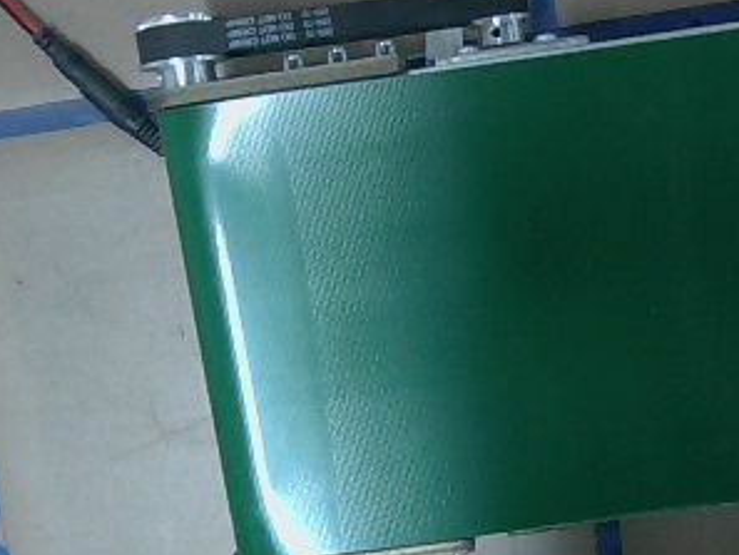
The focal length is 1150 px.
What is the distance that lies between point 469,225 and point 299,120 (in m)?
0.061

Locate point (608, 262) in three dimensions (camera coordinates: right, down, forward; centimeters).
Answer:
(7.5, -0.5, 36.0)

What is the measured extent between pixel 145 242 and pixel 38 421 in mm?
83

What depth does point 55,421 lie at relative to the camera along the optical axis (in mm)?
453

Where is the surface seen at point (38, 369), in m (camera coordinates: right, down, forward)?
(-0.127, 0.036, 0.451)

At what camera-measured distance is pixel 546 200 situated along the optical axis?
0.359m

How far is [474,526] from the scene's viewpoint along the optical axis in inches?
14.58

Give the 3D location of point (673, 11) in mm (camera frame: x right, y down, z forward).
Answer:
(109, -95, 417)

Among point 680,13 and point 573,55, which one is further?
point 680,13

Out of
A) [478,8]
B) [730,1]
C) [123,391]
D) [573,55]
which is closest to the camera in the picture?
[573,55]

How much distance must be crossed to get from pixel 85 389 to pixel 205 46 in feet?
0.512

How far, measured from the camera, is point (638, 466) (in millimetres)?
365

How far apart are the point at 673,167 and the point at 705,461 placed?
94mm

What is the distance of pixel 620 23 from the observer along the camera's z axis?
0.419 m

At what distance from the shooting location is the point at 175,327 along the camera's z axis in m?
0.445

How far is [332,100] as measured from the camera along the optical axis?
1.179 ft

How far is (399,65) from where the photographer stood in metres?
0.355

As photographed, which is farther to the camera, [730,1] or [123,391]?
[123,391]

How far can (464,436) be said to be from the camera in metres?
0.368

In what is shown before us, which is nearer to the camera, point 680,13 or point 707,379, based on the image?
point 707,379

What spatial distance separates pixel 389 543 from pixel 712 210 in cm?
14.8

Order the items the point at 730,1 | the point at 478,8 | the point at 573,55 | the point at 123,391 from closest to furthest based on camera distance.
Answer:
the point at 573,55, the point at 478,8, the point at 730,1, the point at 123,391

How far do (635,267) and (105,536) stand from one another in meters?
0.237
